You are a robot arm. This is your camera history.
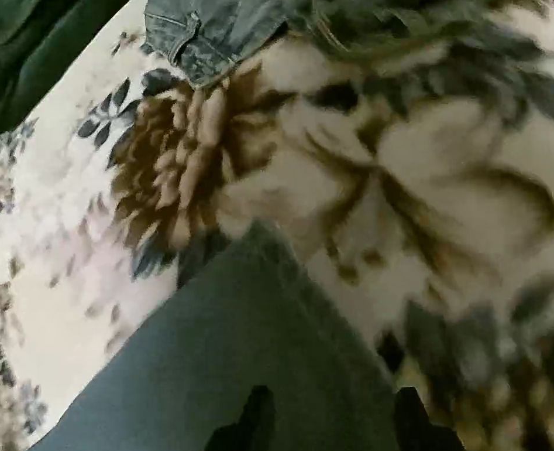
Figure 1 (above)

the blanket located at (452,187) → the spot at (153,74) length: 271 mm.
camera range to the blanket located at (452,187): 174 mm.
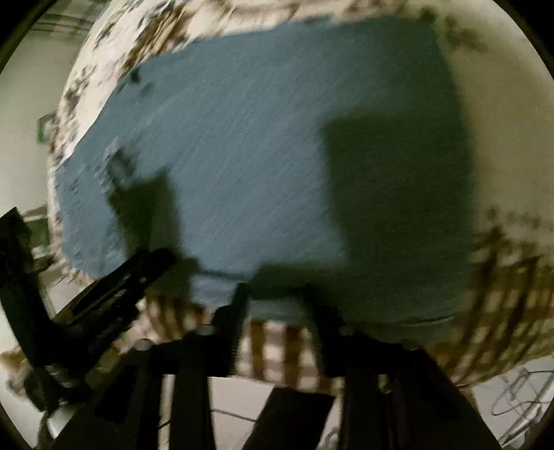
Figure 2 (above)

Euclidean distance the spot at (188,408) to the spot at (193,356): 22 mm.
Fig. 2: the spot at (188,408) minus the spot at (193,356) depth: -21 mm.
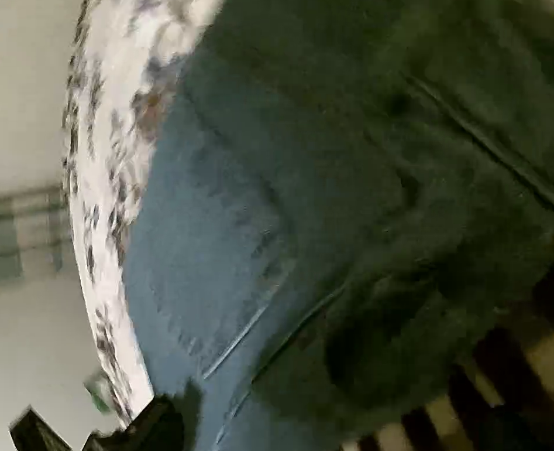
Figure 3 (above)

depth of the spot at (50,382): 1609 mm.
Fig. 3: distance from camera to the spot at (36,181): 1809 mm.
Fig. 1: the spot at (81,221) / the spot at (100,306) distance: 84 mm.
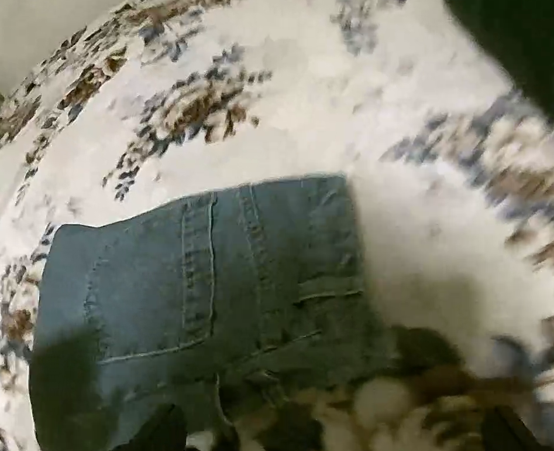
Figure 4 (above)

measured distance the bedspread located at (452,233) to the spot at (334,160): 132 mm.
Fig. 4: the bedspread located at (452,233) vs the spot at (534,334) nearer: The spot at (534,334).
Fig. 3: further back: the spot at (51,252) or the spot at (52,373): The spot at (51,252).
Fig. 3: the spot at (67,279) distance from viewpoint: 2006 mm.
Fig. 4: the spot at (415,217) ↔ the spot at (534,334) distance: 139 mm.
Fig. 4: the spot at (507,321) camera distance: 227 mm.
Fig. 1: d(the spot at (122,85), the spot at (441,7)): 283 mm.
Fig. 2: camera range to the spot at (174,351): 72 mm.
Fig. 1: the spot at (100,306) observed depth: 253 mm.
